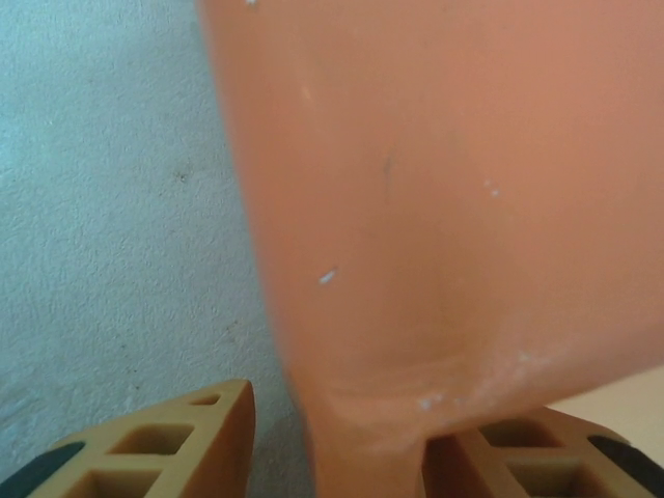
Q1. How far off is the paper at (x=446, y=208) from point (x=355, y=341)?
A1. about 44 mm

Q2. From the camera, how far is the paper at (x=446, y=208)?
A2. about 110 mm

Q3. How far away does point (x=259, y=244) sit from the point where this was shot?
A3. about 113 mm

Q4. What's the camera's distance to point (x=355, y=341)?
A4. about 100 mm

Q5. Point (x=18, y=283) — depth?
A5. about 105 mm

Q6. Which one is farther, camera-wise: point (x=199, y=303) or point (x=524, y=445)?
A6. point (x=199, y=303)

